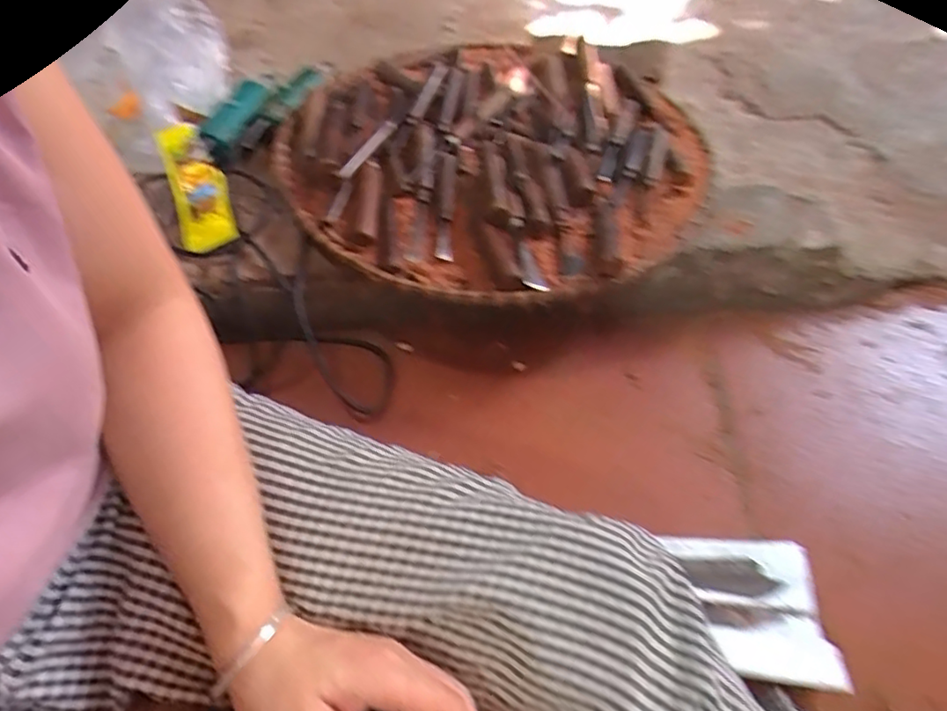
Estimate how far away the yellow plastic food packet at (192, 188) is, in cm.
66.8
